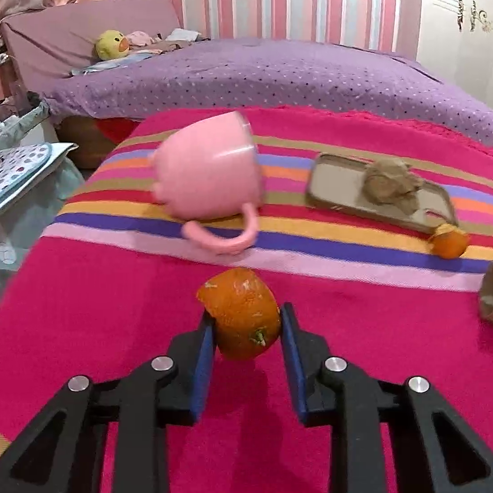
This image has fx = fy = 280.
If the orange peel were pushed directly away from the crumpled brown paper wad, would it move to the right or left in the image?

left

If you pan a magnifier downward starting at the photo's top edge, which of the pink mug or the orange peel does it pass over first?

the pink mug

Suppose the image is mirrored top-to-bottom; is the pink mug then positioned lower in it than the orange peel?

yes

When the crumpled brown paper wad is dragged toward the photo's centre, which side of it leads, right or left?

left

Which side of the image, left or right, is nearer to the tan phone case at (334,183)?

right

